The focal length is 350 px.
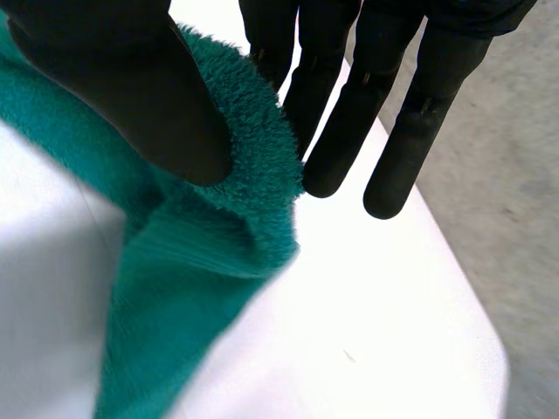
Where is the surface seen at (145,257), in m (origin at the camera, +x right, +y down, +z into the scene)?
(-0.081, 0.032, 0.212)

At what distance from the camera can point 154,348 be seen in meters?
0.196

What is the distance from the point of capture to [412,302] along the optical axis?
440 mm

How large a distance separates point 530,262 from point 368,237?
31.7 centimetres

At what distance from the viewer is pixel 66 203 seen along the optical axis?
203 mm

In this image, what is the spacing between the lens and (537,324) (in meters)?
0.557

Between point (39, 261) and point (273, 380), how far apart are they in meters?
0.171

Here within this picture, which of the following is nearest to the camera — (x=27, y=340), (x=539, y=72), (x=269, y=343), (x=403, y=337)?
(x=27, y=340)

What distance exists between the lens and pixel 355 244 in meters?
0.400

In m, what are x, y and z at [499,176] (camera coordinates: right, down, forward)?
(0.354, -0.048, 0.543)

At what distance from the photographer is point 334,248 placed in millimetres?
369

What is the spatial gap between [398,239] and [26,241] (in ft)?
1.425

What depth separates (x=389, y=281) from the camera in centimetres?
42.0

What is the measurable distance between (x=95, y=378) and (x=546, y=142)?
24.09 inches

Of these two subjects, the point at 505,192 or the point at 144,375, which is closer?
the point at 144,375

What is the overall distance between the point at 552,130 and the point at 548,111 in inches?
1.11

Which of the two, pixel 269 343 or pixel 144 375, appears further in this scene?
pixel 269 343

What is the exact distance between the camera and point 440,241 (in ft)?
1.949

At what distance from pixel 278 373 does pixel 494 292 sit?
0.501 m

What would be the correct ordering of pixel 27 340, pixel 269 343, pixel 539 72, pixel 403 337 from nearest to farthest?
pixel 27 340 → pixel 269 343 → pixel 403 337 → pixel 539 72

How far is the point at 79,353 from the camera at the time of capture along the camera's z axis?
0.178m

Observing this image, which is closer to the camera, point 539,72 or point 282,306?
point 282,306

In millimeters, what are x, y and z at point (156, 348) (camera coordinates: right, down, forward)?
(-69, 82, 196)
